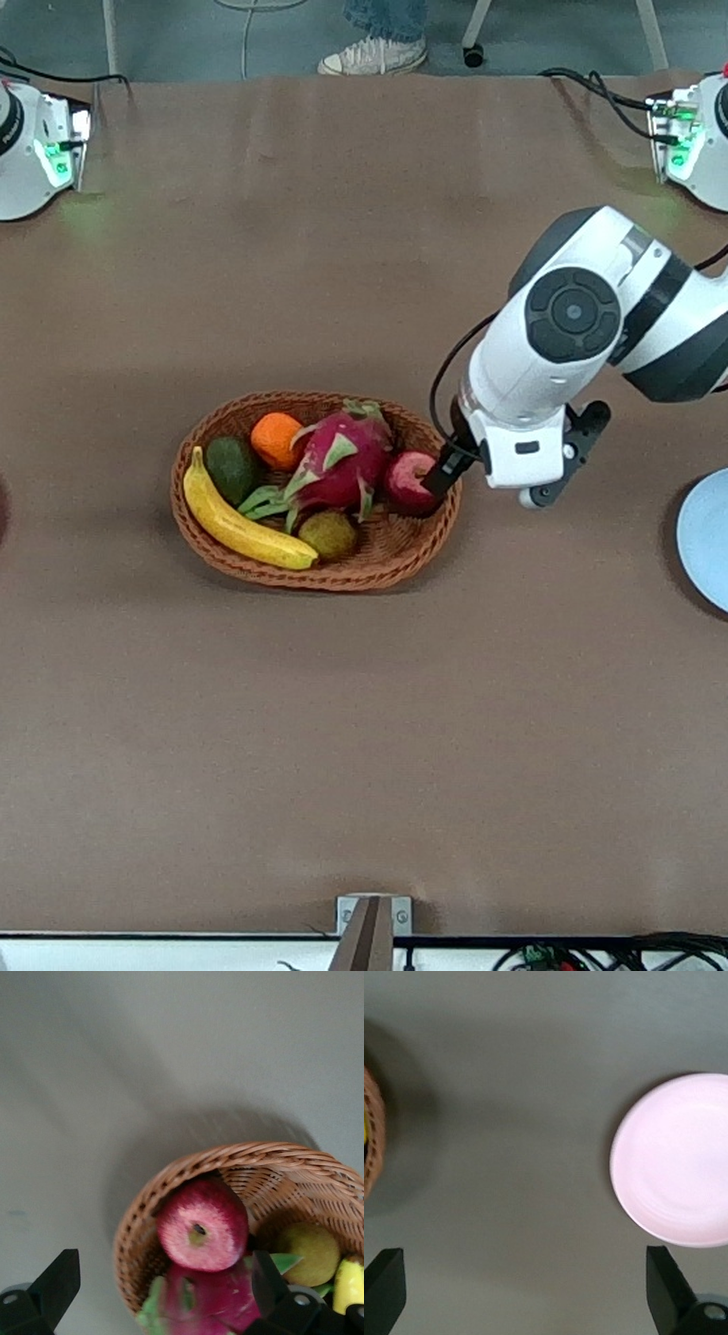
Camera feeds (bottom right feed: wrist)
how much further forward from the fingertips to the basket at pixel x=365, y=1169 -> Close to 9.9 in.
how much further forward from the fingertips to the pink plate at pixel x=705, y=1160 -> Close to 11.4 in.
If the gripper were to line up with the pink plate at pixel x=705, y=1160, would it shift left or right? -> For the pink plate at pixel x=705, y=1160, it's right.
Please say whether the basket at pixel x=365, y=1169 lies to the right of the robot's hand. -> no
